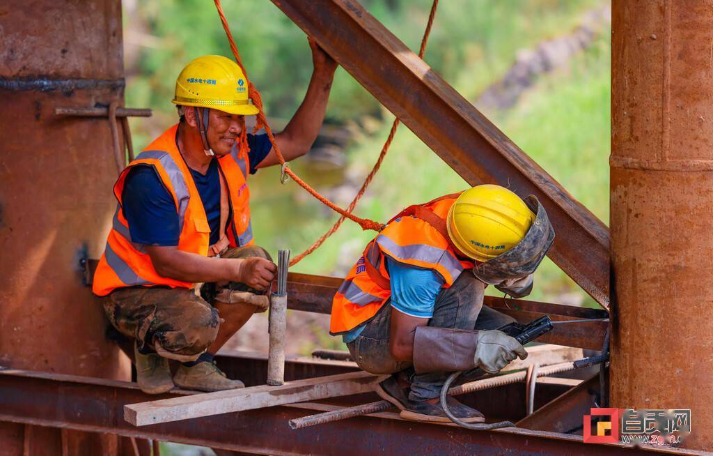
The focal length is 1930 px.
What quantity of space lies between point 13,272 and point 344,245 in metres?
15.5

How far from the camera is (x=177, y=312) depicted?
831 cm

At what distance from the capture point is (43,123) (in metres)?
9.27

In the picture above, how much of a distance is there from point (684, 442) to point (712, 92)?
4.38 feet

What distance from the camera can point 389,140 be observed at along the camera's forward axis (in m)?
9.48

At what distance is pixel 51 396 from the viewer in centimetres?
894

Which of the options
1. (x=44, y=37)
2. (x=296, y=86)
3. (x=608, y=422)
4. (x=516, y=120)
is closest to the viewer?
(x=608, y=422)

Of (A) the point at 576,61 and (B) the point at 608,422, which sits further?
(A) the point at 576,61

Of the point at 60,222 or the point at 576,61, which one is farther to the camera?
the point at 576,61

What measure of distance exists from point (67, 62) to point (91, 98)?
0.97 ft

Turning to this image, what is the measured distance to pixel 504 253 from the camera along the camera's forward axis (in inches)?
284

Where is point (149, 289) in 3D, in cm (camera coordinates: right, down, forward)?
(-92, 27, 860)

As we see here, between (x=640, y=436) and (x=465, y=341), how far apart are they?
770 mm

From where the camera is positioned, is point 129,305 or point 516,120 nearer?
point 129,305

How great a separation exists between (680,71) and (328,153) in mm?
30453

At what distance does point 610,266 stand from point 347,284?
131cm

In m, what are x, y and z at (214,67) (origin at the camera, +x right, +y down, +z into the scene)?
(-0.62, -0.70, 8.43)

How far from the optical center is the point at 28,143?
30.2ft

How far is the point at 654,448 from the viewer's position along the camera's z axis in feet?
22.9

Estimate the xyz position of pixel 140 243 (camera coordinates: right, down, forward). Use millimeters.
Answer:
(-929, 68, 8312)

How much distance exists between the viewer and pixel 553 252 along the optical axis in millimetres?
7902

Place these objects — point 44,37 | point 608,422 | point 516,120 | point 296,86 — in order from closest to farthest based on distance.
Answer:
point 608,422, point 44,37, point 516,120, point 296,86

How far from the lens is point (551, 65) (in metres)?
35.8
